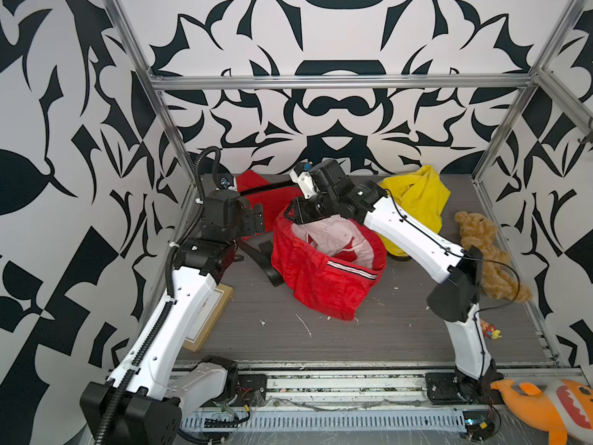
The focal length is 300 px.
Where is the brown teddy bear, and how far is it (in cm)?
(476, 230), 97.3 cm
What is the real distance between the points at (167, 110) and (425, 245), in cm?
94.8
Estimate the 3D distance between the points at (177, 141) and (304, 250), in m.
0.69
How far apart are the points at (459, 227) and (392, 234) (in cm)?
57.9
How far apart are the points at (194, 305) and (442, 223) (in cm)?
85.5
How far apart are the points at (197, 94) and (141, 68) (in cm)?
16.4
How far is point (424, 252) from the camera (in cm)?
52.6
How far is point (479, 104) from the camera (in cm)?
102.9
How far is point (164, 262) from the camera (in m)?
1.04
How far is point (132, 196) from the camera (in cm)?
88.5
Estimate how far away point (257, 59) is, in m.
0.90
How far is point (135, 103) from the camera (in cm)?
87.8
